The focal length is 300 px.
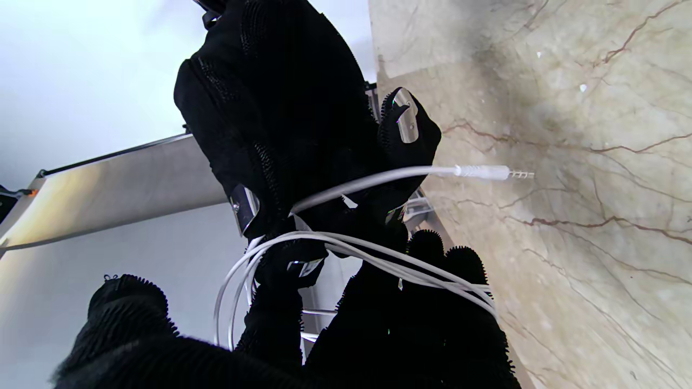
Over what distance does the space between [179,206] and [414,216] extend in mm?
609

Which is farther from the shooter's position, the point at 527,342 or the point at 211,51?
the point at 527,342

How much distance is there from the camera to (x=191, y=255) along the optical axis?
668 millimetres

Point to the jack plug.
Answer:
(494, 172)

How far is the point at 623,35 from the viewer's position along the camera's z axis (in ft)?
0.541

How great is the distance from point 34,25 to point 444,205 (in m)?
1.761

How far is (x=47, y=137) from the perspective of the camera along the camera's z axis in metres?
1.559

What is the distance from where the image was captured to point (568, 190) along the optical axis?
0.238 meters

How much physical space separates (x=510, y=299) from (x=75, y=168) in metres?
1.269

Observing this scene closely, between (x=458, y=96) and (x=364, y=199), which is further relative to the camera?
(x=458, y=96)

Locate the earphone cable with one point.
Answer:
[346, 246]

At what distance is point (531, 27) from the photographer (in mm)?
231

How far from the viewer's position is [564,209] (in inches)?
9.73

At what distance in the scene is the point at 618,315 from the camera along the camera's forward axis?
0.718 ft

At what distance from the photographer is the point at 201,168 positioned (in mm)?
887

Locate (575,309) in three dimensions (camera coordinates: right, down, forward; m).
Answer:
(0.214, 0.094, 0.263)

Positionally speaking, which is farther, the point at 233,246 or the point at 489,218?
the point at 233,246

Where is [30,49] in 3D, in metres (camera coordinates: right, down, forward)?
(-1.341, -0.678, 1.256)

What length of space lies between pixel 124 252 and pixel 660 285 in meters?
0.890
